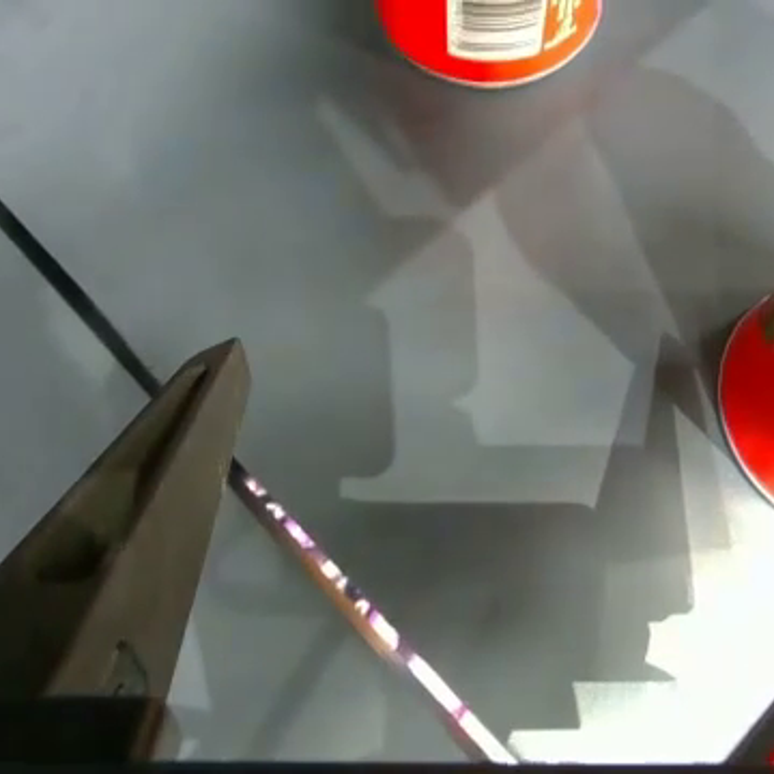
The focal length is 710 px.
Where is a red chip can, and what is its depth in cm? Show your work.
Position in the image: (489, 44)
Edges: (394, 44), (585, 44)
Apparent size = 585 - 394 = 191 px
Real size ~ 5.1 cm
Depth = focal length * real size / apparent size = 710 * 5.1 / 191 = 19.0 cm
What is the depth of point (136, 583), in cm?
8.2
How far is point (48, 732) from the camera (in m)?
0.061
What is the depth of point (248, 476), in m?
0.164
